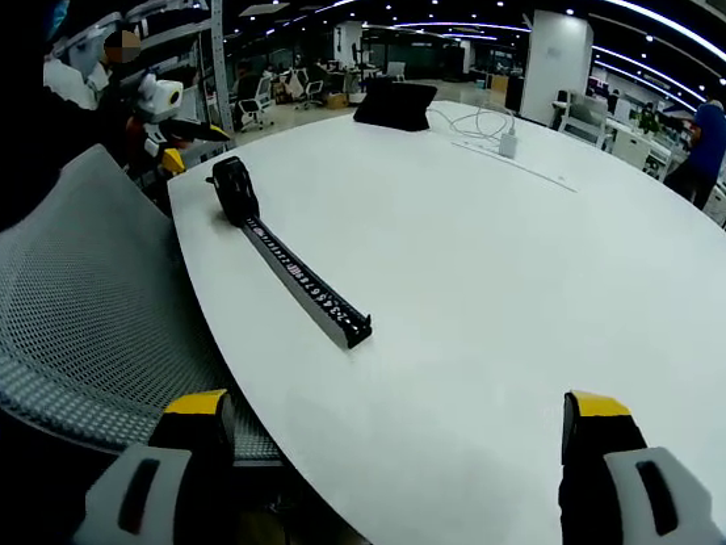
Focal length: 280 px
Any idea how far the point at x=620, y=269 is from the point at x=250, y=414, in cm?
roughly 44.4cm
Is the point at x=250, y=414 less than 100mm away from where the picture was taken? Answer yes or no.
no
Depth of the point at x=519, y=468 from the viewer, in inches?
roughly 5.2in
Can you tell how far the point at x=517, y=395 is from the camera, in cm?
roughly 17.2cm
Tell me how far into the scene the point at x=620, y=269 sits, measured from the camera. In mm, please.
roughly 250mm
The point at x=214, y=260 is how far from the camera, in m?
roughly 0.311m
